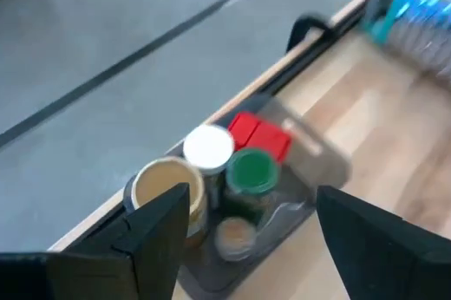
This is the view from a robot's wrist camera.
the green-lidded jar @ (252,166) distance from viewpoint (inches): 9.7
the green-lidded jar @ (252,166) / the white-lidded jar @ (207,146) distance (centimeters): 4.4
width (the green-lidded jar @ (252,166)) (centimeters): 4.1
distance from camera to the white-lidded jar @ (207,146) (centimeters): 25.2
